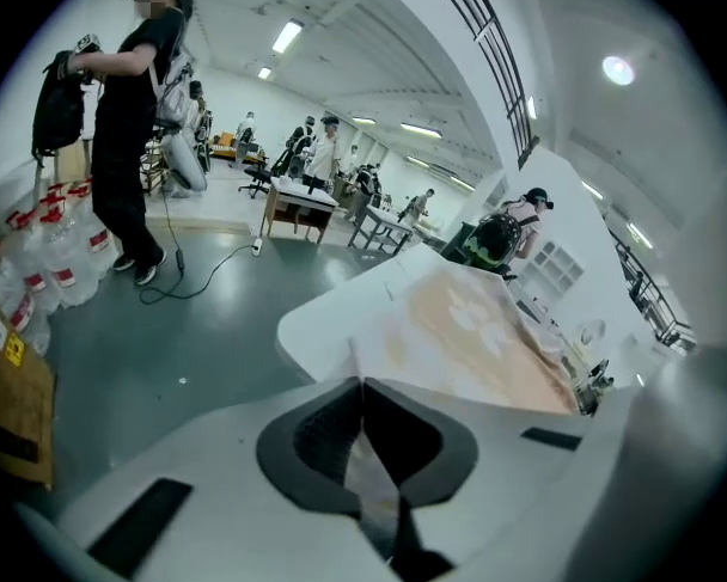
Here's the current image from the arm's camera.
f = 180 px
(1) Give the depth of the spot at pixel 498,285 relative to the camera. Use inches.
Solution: 20.0 in
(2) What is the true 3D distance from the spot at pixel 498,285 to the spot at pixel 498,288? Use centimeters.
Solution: 1.2 cm
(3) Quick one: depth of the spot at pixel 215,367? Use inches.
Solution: 24.5 in
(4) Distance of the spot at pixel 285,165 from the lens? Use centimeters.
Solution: 270.3 cm
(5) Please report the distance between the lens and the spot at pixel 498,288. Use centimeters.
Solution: 50.6 cm
